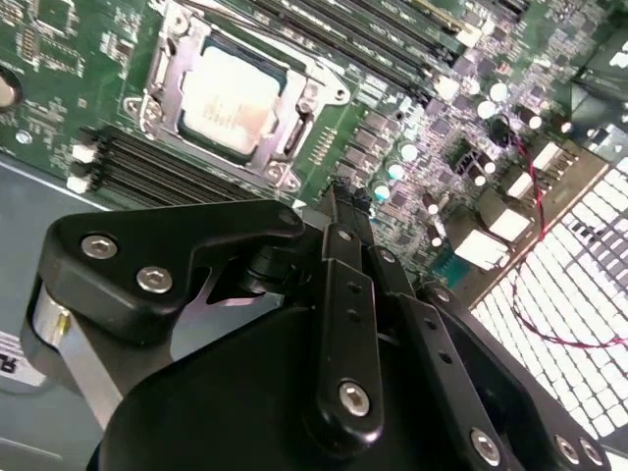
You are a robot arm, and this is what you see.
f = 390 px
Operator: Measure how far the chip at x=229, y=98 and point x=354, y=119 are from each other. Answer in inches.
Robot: 2.5 in.
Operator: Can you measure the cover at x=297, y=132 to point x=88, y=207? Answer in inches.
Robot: 5.1 in.
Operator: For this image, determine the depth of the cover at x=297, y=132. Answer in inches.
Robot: 8.0 in.
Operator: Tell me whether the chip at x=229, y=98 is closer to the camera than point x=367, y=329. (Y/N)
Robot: N.
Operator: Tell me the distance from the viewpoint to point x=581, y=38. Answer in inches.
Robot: 6.9 in.
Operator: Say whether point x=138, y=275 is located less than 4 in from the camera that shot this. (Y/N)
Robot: Y.
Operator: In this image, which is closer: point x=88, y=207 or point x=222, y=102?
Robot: Point x=222, y=102.
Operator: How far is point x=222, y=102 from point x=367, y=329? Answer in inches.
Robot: 6.0 in.
